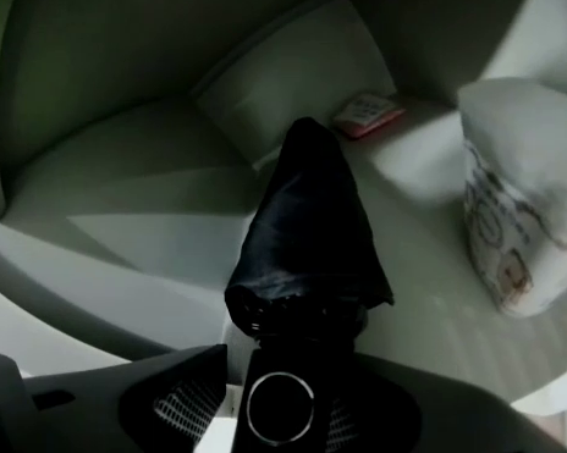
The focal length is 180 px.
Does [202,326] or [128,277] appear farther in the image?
[202,326]

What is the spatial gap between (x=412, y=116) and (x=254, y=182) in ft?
0.888

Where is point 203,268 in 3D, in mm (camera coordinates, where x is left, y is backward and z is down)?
(79, -167, 40)

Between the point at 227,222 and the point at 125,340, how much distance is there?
17.3 cm

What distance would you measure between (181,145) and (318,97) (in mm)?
237

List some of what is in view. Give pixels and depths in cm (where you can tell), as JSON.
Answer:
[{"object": "round ringed button", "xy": [282, 408]}, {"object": "black folded umbrella", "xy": [304, 232]}, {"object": "open locker", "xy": [153, 154], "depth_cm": 17.0}, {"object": "white printed bag", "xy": [549, 203]}]

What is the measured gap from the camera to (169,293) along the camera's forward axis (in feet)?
0.410

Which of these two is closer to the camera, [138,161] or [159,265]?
[159,265]

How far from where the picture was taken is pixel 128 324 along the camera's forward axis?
0.087 metres

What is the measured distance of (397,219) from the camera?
0.136m

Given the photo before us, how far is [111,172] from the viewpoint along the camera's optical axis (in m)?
0.120

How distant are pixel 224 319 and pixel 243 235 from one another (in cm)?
12.0

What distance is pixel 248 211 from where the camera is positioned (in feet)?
0.934

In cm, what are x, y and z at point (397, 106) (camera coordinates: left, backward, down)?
(-15.9, -22.2, -16.9)

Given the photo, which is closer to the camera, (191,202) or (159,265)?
(159,265)

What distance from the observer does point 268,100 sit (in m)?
0.296

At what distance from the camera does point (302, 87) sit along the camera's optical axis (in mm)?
283

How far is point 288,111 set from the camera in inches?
12.19
